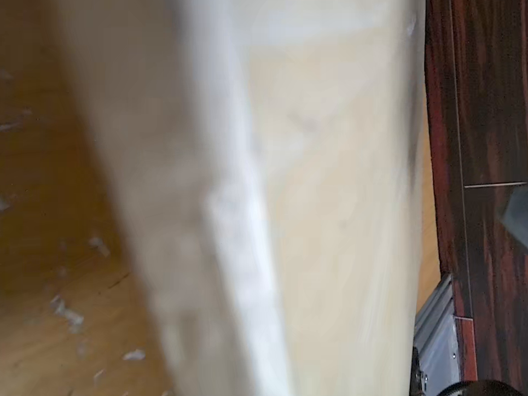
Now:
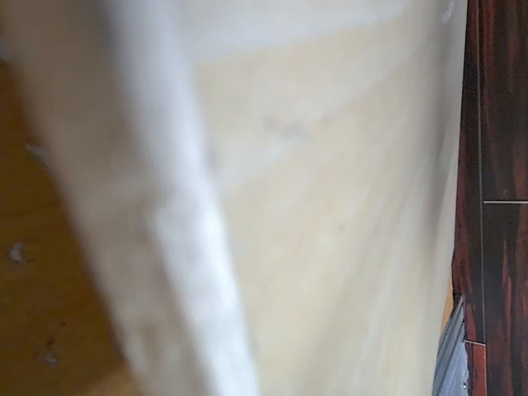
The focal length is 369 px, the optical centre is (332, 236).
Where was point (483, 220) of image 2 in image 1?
[465, 202]
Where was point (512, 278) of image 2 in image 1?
[492, 254]
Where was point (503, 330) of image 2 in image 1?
[487, 303]
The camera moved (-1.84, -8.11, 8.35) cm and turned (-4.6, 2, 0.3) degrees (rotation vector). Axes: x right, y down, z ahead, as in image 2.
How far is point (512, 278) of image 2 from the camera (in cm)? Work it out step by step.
Match in image 1: (492, 254)
Lens distortion: small
With the camera's turn undone = (492, 254) rotated by (4.6, -2, -0.3) degrees = (477, 224)
Shift in y = 224 - 278 = -54 px
Pixels from centre = 224 - 236 = -12 px
Depth = (focal length * move down - pixels from centre * move ahead) / shift = (369 * (-8.11) - (-12) * 8.35) / (-54) = (-2992.59 - (-100.2)) / (-54) = -2892.39 / (-54) = 53.6 cm
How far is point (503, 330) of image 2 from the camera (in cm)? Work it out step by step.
Match in image 1: (487, 303)
Lens distortion: small, but non-square pixels can throw off triangulation
Estimated depth: about 57.3 cm
